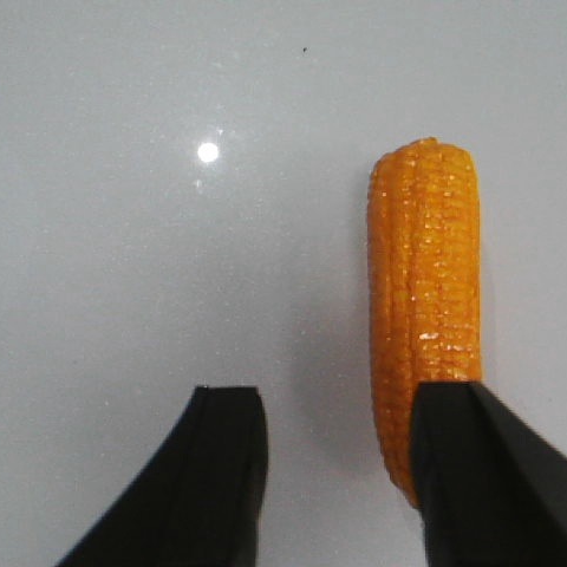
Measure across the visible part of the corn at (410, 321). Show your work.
Actual span ≈ 3.8 cm
Edges: (371, 322), (478, 321)
Span in pixels = √((478 - 371)² + (322 - 321)²) = 107 px
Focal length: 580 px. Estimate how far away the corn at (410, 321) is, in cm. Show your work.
Distance = focal length · actual span / span in pixels = 580 · 3.8 / 107 = 20.6 cm
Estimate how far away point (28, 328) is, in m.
0.246
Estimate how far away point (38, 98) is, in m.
0.283
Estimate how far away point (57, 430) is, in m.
0.233
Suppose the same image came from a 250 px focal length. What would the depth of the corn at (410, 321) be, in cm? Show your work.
Distance = focal length · actual span / span in pixels = 250 · 3.8 / 107 = 8.9 cm
